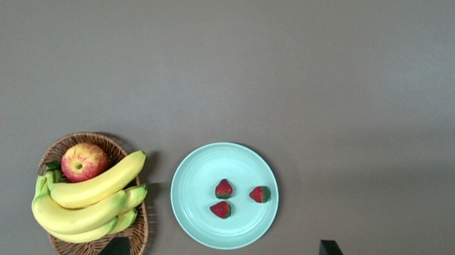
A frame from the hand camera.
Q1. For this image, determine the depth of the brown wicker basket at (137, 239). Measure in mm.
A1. 612

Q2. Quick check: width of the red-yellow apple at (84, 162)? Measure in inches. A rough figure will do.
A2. 3

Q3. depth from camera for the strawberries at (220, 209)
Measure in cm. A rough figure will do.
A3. 58

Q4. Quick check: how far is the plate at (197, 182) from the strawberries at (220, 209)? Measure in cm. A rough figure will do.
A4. 7

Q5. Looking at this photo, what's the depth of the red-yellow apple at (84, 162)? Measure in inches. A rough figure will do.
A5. 22

